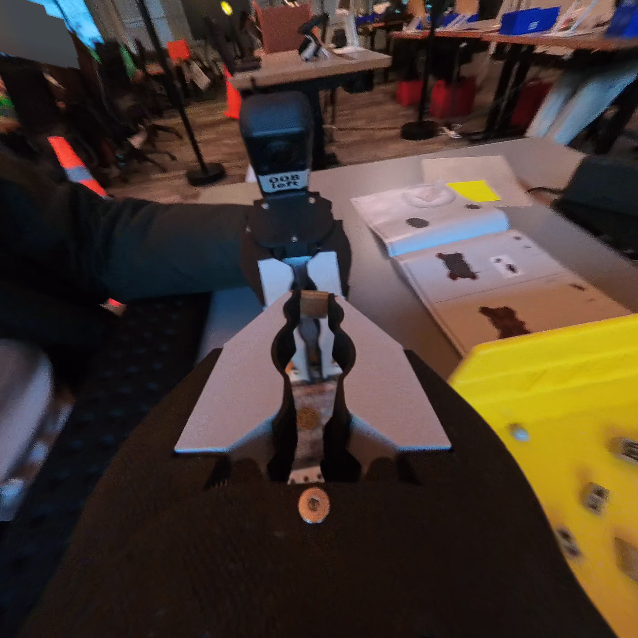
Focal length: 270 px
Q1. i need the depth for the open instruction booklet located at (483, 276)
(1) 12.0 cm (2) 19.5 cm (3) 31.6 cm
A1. (3) 31.6 cm

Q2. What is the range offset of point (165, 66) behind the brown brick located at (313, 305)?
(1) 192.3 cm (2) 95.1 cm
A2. (1) 192.3 cm

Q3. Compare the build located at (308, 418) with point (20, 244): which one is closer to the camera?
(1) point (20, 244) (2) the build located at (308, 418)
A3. (2) the build located at (308, 418)

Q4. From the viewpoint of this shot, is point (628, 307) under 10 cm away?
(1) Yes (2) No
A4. (2) No

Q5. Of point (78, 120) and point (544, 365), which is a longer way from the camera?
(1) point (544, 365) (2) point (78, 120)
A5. (2) point (78, 120)

